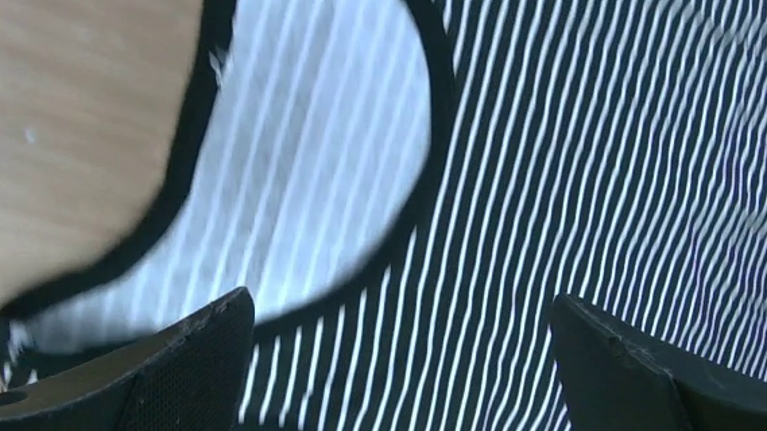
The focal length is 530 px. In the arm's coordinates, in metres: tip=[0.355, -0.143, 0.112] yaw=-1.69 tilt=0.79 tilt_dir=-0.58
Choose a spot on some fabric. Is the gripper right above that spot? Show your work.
Fabric: pixel (636, 156)
Where the gripper would land: (318, 246)
Error right in the image ≈ 0.182 m
Error up in the image ≈ 0.038 m
Image right, in the arm's axes = (cos(yaw), sin(yaw)) = (cos(-1.69), sin(-1.69)) = (-0.119, -0.993)
Image up, in the arm's axes = (-sin(yaw), cos(yaw)) = (0.993, -0.119)
Move = error right × image right + error up × image up = 0.182 × (-0.119, -0.993) + 0.038 × (0.993, -0.119) = (0.016, -0.185) m
Target = tip + move = (0.355, -0.143) + (0.016, -0.185) = (0.371, -0.328) m
Distance to move = √(0.016² + (-0.185)²) = 0.186 m
Lined up (within 0.02 m)? 0.186 ≥ 0.02, so no
